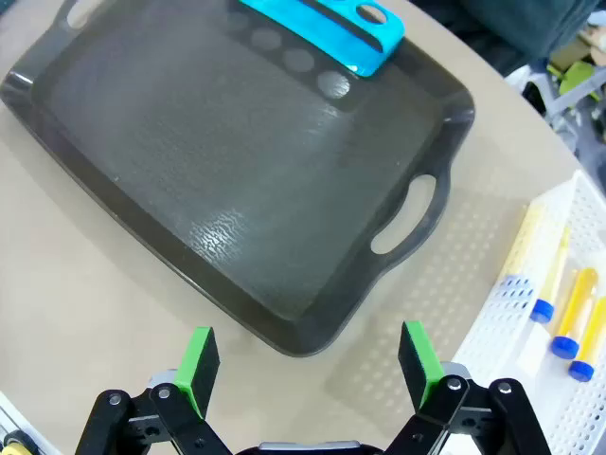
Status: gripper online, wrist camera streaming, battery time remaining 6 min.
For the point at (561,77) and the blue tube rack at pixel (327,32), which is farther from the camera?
point at (561,77)

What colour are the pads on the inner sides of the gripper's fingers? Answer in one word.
Green

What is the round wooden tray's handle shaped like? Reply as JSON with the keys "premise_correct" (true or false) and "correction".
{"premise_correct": false, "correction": "The tray is not round or wooden; it is a dark, roughly rectangular tray with oval handle cut-outs."}

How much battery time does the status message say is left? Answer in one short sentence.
The status message says 6 minutes of battery time are left.

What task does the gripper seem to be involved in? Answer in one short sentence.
It seems to be moving tubes between the basket and the rack on the tray.

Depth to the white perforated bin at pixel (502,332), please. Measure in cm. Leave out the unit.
23.1

